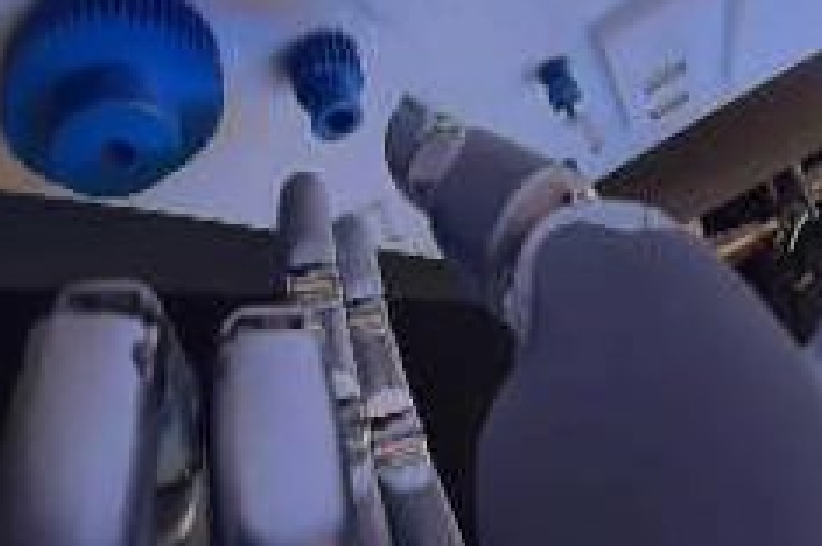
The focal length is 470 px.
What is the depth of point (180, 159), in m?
0.118
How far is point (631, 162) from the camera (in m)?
0.342
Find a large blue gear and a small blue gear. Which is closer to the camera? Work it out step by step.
Large blue gear: at (110, 78), depth ≈ 8.6 cm
Small blue gear: at (323, 68), depth ≈ 12.8 cm
Depths: 8.6 < 12.8
Closer to the camera: large blue gear
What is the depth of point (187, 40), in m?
0.097
